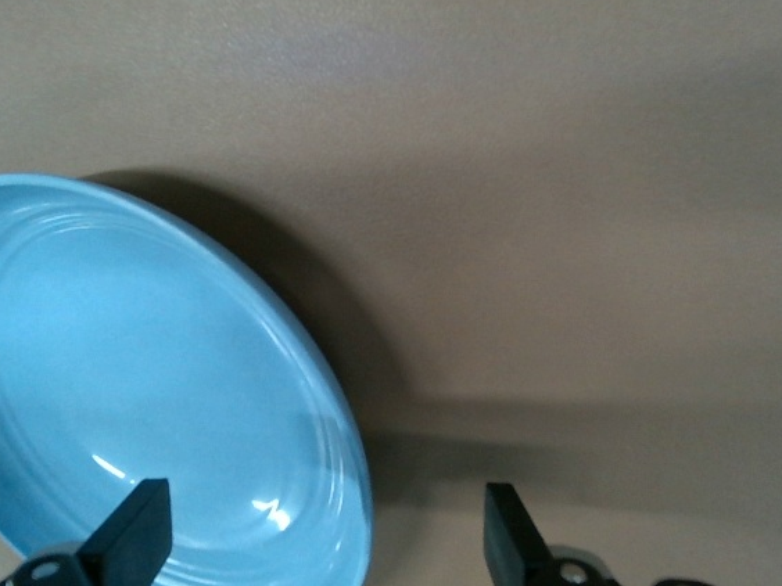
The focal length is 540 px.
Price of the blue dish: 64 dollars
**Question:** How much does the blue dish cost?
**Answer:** 64 dollars

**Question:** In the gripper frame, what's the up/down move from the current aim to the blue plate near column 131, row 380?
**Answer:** Up 26 mm.

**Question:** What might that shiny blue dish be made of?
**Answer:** Glazed ceramic, by the look

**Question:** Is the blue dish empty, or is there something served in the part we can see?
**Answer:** It looks empty

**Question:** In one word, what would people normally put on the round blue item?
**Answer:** Food

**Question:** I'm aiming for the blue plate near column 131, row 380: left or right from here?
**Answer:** Left.

